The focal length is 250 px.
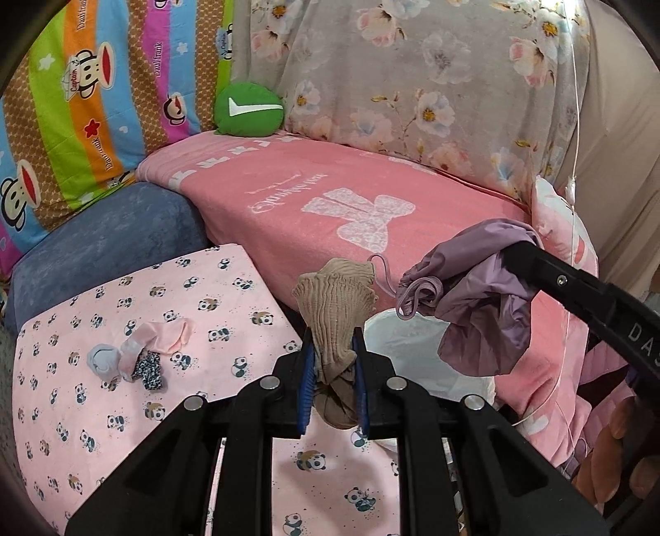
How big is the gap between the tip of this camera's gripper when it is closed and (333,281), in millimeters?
29

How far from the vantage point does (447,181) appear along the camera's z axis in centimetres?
84.0

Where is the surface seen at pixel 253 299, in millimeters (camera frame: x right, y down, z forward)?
(-140, 49, 412)

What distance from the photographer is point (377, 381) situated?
0.082m

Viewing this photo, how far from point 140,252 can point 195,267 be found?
0.303 meters

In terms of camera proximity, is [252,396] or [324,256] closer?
[252,396]

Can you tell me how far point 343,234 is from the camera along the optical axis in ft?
1.657

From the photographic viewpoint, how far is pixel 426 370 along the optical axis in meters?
0.479

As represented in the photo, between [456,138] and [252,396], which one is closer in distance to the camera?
[252,396]

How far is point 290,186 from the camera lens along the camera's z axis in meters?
0.649

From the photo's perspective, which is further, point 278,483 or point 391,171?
point 391,171

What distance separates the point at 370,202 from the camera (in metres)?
0.630

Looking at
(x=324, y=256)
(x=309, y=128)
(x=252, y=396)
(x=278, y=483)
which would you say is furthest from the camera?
(x=309, y=128)

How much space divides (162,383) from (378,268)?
405mm

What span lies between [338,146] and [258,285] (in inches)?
31.67

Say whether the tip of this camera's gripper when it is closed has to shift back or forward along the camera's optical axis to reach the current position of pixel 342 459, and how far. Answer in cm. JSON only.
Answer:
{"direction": "forward", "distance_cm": 11.2}

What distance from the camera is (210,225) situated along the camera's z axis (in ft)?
2.208

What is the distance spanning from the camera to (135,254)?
0.549 meters

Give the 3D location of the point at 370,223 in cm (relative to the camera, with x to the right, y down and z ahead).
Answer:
(7.8, -10.5, 55.7)

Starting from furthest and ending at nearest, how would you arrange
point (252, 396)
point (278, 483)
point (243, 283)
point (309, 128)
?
point (309, 128) → point (243, 283) → point (278, 483) → point (252, 396)

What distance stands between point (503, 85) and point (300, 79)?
83.9 centimetres

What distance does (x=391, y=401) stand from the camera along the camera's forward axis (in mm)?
73

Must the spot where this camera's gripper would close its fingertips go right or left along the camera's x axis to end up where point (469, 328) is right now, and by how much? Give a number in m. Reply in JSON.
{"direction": "right", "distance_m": 0.076}

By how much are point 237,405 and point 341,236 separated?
0.448 m

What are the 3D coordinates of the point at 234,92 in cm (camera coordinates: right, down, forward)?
(-48.4, -84.4, 92.1)

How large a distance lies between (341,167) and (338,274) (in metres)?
0.755

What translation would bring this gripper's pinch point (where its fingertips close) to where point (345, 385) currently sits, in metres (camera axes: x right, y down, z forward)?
(0.005, 0.016, -0.026)
